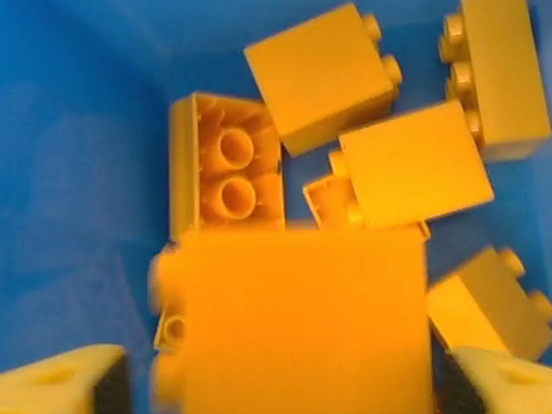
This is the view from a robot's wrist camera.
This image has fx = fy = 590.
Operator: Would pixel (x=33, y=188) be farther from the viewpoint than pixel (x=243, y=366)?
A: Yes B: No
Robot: A
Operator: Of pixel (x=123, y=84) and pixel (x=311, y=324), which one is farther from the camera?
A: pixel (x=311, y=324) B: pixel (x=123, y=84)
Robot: B
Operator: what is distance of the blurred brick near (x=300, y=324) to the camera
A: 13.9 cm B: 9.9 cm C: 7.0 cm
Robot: B
